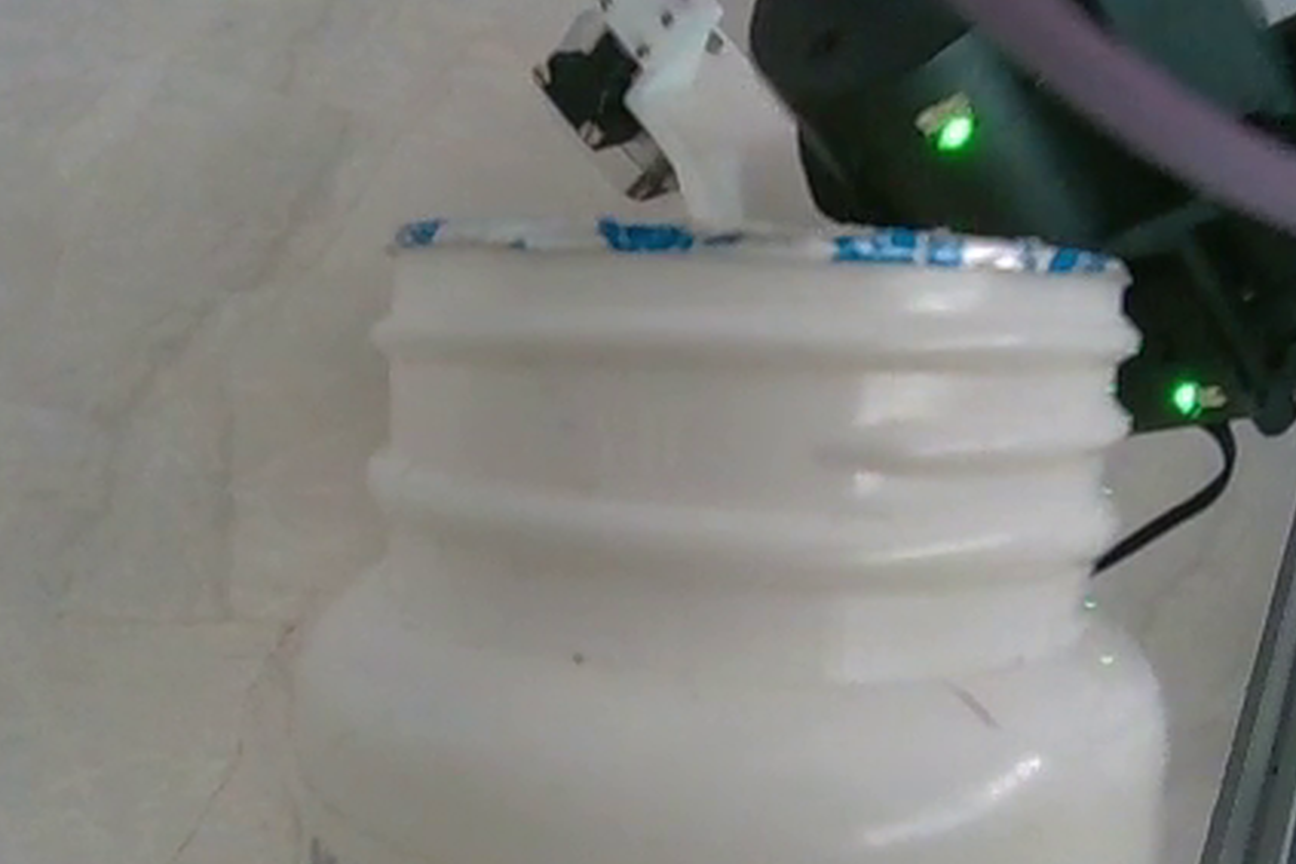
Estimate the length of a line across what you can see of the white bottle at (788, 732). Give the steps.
Real size ≈ 4.2 cm
Edge pixels: (295, 732), (1165, 732)
Size in the image = 1165 - 295 = 870 px
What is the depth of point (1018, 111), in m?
0.179
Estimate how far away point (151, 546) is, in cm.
32.9
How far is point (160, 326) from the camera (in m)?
0.363
